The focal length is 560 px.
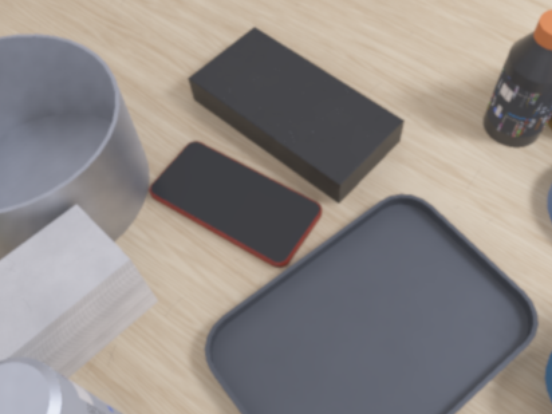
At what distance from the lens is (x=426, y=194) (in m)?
0.481

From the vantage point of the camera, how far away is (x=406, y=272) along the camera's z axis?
441 mm

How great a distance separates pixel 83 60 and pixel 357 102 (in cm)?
23.1

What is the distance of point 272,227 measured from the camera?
0.465 meters

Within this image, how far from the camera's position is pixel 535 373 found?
1.301 feet

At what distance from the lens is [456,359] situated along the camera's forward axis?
40.3 centimetres

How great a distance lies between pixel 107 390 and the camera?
16.27 inches

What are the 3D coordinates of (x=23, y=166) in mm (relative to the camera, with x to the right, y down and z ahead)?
(-223, -35, 518)

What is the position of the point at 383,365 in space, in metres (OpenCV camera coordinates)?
(0.080, 0.116, 0.405)

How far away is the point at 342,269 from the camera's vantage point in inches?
17.58

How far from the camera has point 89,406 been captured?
1.044ft

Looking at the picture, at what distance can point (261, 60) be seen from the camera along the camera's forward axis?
531mm

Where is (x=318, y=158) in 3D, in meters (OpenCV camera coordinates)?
(0.036, -0.040, 0.470)
